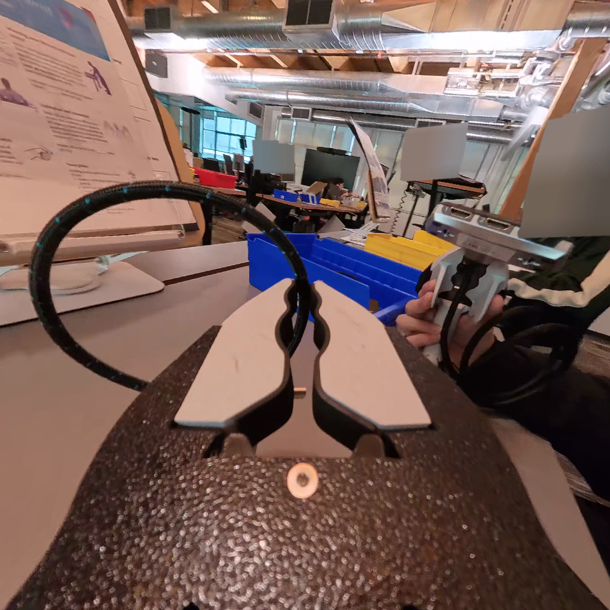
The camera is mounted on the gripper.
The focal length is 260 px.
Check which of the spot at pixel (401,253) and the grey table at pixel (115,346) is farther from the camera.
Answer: The spot at pixel (401,253), I'd say.
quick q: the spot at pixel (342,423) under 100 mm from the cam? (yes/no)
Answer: Yes
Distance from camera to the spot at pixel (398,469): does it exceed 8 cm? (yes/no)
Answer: No
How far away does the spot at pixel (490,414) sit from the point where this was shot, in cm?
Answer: Its depth is about 30.9 cm.
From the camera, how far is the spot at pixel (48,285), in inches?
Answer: Maybe 4.1 in.
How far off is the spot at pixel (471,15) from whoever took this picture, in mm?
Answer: 2516 mm, roughly.
